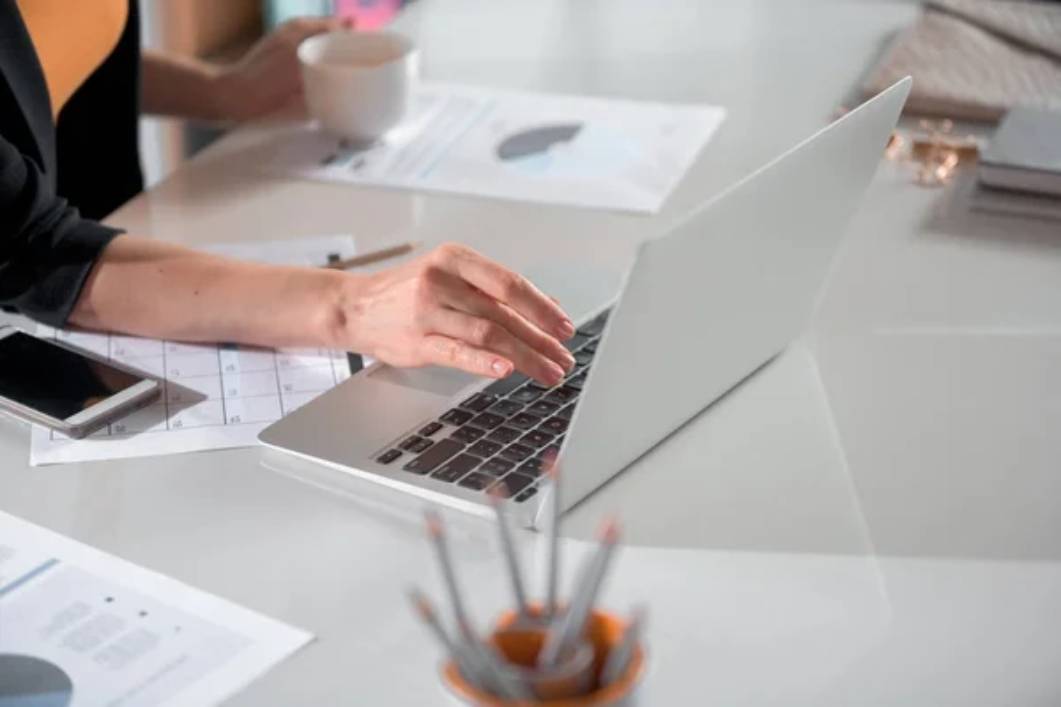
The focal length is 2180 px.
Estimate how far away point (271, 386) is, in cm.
133.5
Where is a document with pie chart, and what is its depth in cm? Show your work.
Pixel: (520, 149)
Endpoints: (276, 152), (715, 131)
Apparent size = √((715 - 276)² + (152 - 131)²) = 440 px
Real size ≈ 33.8 cm
Depth = focal length · real size / apparent size = 2180 · 33.8 / 440 = 167.5 cm
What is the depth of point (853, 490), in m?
1.228
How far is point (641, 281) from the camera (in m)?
1.123
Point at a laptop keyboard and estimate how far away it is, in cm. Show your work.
Pixel: (501, 430)
Endpoints: (419, 474), (607, 320)
Apparent size = √((607 - 419)² + (474 - 320)²) = 243 px
Real size ≈ 13.8 cm
Depth = focal length · real size / apparent size = 2180 · 13.8 / 243 = 123.8 cm
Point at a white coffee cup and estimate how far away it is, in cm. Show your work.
Pixel: (359, 82)
Endpoints: (303, 78), (414, 83)
Apparent size = √((414 - 303)² + (83 - 78)²) = 111 px
Real size ≈ 8.5 cm
Depth = focal length · real size / apparent size = 2180 · 8.5 / 111 = 166.9 cm
